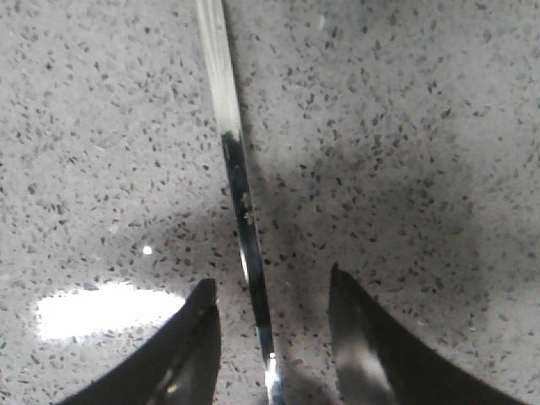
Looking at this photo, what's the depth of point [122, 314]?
It's 0.15 m away.
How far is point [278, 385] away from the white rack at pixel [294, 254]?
I can't tell, because I don't see any white rack.
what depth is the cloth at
I don't see the cloth anywhere in the frame.
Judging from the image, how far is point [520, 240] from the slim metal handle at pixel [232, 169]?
0.10 m
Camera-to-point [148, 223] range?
Roughly 0.14 m.
